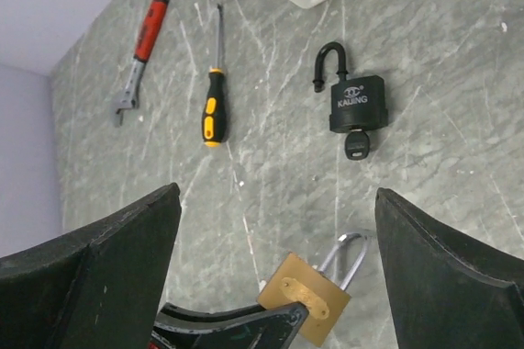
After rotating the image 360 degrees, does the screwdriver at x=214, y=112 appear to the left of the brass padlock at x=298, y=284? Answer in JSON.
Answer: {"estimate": "yes"}
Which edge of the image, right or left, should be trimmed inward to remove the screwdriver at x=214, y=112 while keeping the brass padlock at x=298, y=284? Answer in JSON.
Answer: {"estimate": "left"}
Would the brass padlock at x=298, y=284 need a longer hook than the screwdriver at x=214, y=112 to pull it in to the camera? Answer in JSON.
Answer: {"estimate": "no"}
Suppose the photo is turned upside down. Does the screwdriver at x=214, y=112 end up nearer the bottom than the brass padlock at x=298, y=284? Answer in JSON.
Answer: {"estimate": "yes"}
